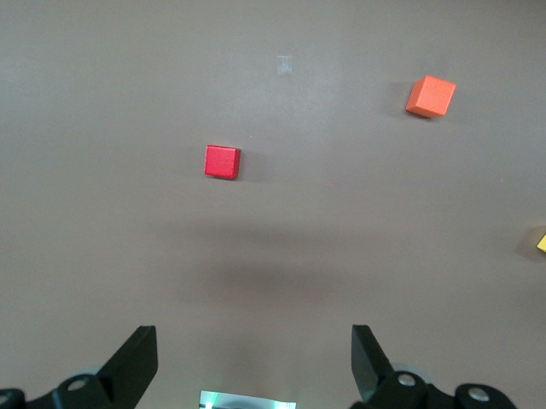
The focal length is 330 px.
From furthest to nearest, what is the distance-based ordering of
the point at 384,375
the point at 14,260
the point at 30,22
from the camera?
the point at 14,260, the point at 30,22, the point at 384,375

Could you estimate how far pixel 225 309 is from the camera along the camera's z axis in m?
0.639

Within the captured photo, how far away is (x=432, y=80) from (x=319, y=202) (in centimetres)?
26.3

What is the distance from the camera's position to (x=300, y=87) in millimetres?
558

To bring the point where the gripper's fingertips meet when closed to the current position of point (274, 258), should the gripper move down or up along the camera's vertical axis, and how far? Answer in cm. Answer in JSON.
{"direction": "down", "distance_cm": 3.2}

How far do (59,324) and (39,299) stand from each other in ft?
0.205

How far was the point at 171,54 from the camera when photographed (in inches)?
21.89

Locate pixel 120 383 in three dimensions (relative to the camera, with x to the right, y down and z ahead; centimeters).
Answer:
(-5.5, 6.3, 11.7)

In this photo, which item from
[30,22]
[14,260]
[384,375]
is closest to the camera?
[384,375]

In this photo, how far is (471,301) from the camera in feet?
2.029

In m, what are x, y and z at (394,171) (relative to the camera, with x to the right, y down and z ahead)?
(0.209, -0.064, 0.579)

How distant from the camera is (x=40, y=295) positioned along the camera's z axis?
2.127ft

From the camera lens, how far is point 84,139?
588 millimetres

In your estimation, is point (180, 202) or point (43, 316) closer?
point (180, 202)

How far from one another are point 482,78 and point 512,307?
42.2cm

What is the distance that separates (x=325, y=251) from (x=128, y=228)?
37.0cm

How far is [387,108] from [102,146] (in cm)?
50.5

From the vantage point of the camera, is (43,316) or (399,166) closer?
(399,166)

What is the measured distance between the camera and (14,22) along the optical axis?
0.555 meters

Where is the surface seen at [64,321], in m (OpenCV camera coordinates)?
(-0.424, 0.228, 0.657)

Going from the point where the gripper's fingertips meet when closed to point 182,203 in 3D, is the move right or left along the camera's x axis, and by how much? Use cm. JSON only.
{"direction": "left", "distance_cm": 16.0}

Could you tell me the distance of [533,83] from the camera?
1.786 ft

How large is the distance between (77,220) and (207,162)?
289 mm

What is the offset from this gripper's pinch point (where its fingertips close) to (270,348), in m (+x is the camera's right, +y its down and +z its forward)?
(0.001, 0.216, 0.487)

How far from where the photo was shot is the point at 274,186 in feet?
1.941

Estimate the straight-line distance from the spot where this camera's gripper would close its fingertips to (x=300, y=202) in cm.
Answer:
44.1

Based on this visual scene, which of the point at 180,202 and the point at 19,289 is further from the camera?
the point at 19,289
